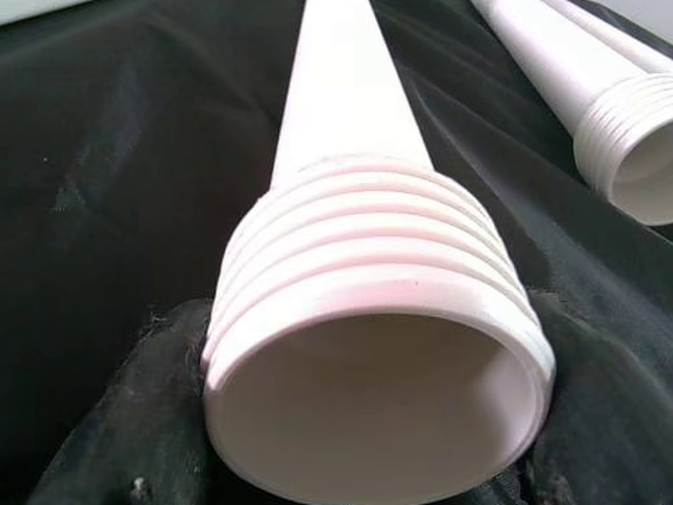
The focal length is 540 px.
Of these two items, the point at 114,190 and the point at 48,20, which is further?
the point at 48,20

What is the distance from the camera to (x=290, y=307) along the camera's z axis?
61mm

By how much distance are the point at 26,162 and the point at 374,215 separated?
0.124 m

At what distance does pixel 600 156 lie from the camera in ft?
0.660

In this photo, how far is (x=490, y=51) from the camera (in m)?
0.308

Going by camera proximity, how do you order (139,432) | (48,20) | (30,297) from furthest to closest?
(48,20) > (30,297) > (139,432)

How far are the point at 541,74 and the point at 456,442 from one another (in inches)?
8.85

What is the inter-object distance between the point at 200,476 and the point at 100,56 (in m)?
0.182

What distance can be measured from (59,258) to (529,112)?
221 millimetres

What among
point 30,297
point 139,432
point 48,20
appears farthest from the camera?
point 48,20

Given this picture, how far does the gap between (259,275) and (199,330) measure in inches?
0.51

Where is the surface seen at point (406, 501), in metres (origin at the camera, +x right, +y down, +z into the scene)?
(0.010, 0.036, 0.077)

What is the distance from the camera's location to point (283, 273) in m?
0.066

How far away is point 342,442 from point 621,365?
4.0 cm

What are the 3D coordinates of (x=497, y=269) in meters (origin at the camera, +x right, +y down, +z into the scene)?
(0.020, 0.002, 0.069)

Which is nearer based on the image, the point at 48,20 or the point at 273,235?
the point at 273,235

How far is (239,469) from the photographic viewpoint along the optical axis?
7.2cm

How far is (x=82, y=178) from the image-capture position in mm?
148

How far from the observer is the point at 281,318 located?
0.201 feet

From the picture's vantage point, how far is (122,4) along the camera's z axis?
0.241m

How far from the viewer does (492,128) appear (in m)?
0.238

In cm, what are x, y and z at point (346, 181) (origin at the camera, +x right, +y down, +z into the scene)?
(0.1, -1.0, 7.5)

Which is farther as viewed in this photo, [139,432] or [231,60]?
[231,60]
